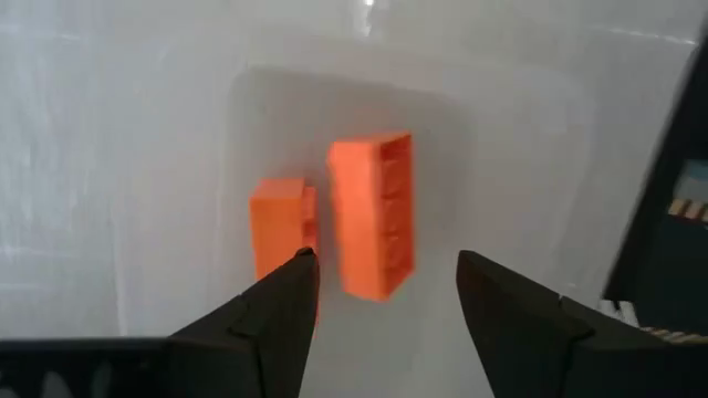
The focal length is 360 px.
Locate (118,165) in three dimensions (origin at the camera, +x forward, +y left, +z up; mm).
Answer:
(152, 102, 16)

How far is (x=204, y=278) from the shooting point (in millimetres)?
171

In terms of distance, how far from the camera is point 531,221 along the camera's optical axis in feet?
0.572

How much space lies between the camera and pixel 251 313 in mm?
66

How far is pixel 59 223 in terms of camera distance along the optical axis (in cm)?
15.8

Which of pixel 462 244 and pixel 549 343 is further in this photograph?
pixel 462 244

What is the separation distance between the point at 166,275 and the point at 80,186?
5.4 centimetres

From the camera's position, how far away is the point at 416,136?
15.6 centimetres

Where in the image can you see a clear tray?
(509, 122)

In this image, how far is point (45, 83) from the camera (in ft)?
0.458

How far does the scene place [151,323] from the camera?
178 millimetres

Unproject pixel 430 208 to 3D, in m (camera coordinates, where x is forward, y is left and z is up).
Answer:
(0.168, -0.034, -0.003)

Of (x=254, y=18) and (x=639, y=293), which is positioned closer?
(x=254, y=18)

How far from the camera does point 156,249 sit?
0.542 ft

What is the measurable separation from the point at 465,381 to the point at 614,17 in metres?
0.193

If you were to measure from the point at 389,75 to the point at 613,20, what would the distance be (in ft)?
0.313

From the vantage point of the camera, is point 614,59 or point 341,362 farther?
point 341,362

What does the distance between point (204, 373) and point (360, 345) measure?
0.522 ft
